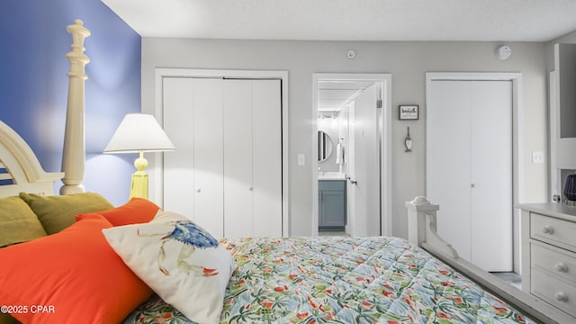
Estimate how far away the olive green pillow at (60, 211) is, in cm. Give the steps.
Endpoints: (30, 207), (114, 206)
Real span ≈ 34.8 cm
Span in pixels = √((114 - 30)² + (207 - 206)²) = 84 px
Focal length ≈ 300 px
Depth = focal length · real span / span in pixels = 300 · 34.8 / 84 = 124.3 cm
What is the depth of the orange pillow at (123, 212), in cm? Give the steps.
Endpoints: (76, 218), (160, 208)
Real span ≈ 38.3 cm
Span in pixels = √((160 - 76)² + (218 - 208)²) = 85 px
Depth = focal length · real span / span in pixels = 300 · 38.3 / 85 = 135.2 cm
